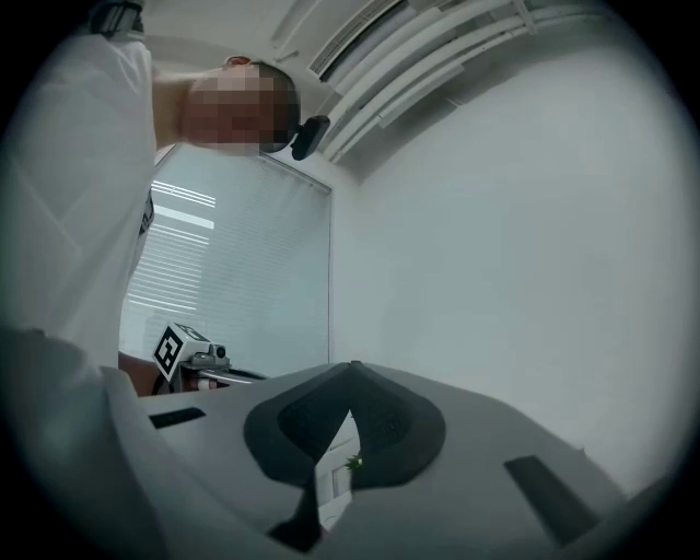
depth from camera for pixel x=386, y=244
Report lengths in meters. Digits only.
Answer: 1.002
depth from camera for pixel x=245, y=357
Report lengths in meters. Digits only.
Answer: 0.570
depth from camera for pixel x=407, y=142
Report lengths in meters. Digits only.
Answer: 1.004
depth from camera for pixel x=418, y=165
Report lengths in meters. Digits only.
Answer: 0.906
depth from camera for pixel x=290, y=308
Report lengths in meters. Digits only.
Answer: 0.752
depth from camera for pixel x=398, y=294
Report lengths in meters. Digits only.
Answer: 0.869
